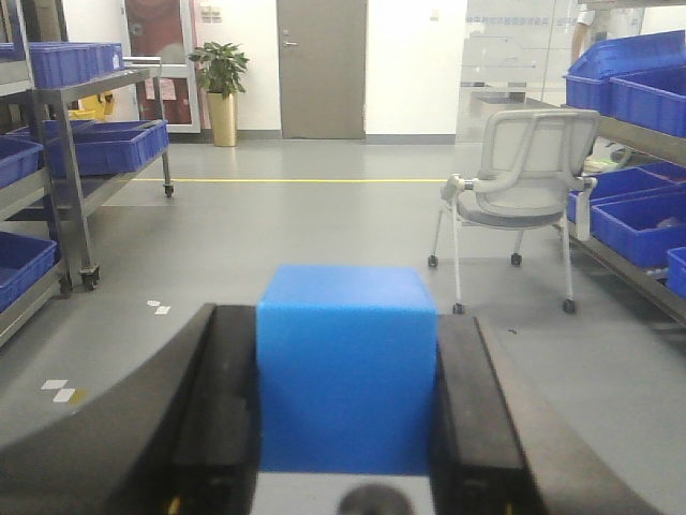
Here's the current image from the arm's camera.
farthest of the surface at (x=137, y=346) and the surface at (x=343, y=304):
the surface at (x=137, y=346)
camera distance difference the surface at (x=232, y=225) vs the blue cube at (x=345, y=376):
304 centimetres
range to the surface at (x=214, y=396):
9 centimetres
sensor-to-surface at (x=661, y=75) distance:
217 centimetres
the surface at (x=486, y=347) distance from lens:
10 centimetres
the surface at (x=122, y=314) distance from viewpoint:
219 centimetres
